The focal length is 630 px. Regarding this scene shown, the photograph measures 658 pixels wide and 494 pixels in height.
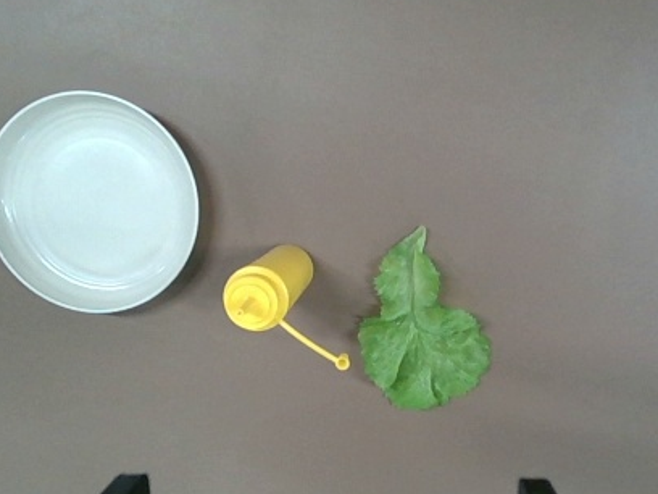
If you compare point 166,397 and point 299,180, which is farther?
point 166,397

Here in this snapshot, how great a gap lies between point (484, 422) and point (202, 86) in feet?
1.343

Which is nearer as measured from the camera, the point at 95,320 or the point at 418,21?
the point at 418,21

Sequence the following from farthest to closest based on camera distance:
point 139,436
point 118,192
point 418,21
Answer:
point 139,436 > point 118,192 > point 418,21

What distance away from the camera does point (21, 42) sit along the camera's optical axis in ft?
1.933

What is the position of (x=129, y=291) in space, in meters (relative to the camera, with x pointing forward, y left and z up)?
(0.593, 0.183, -0.041)

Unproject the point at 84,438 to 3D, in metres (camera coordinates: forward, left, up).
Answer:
(0.639, 0.244, -0.192)

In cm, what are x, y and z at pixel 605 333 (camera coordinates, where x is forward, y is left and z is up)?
(56.3, -25.9, -8.1)

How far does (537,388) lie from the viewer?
578 mm

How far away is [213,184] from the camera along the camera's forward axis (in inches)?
23.11

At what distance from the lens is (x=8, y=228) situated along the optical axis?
1.962ft

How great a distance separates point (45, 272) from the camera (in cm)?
60.3

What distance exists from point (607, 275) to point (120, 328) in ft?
1.523

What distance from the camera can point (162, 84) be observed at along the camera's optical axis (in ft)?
1.901

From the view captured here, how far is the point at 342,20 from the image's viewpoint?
55.2cm

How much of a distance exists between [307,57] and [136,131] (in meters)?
0.167

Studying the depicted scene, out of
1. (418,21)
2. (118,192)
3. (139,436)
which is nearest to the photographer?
(418,21)

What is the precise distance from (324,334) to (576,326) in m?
0.237

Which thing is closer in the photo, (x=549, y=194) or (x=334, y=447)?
(x=549, y=194)

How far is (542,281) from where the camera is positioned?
1.849ft

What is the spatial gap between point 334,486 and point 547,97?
422 millimetres

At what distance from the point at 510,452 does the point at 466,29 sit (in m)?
0.397

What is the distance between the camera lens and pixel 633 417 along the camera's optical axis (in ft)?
1.872
